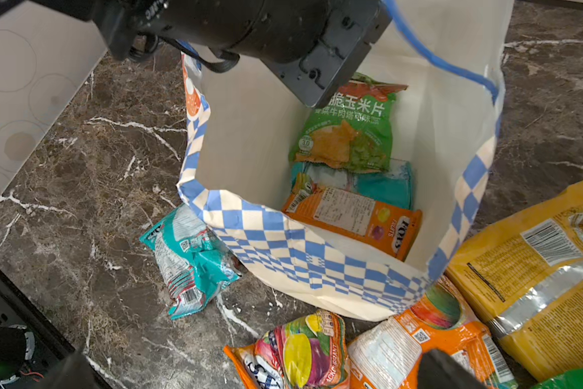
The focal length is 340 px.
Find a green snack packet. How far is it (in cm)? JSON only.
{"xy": [346, 135], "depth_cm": 44.4}
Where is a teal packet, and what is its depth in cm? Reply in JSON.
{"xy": [386, 187], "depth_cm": 41.4}
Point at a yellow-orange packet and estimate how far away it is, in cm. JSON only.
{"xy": [577, 299], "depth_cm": 31.2}
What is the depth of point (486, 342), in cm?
30.7
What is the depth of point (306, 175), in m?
0.442
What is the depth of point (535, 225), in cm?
32.8
